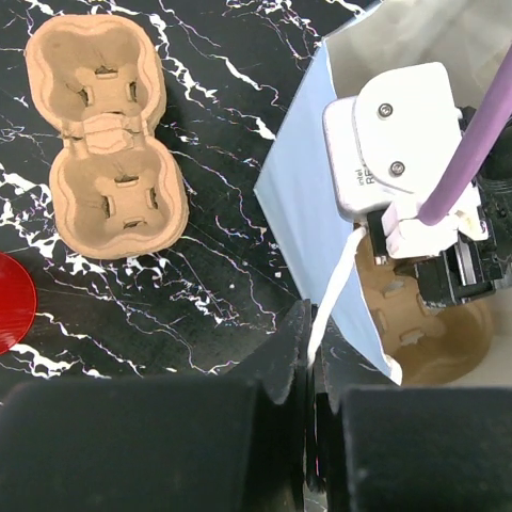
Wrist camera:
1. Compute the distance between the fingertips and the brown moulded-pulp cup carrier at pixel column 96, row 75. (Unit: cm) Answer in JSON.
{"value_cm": 38.5}
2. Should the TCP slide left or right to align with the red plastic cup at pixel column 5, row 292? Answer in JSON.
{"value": "left"}
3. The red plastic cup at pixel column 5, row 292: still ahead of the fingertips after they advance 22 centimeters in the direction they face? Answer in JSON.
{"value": false}
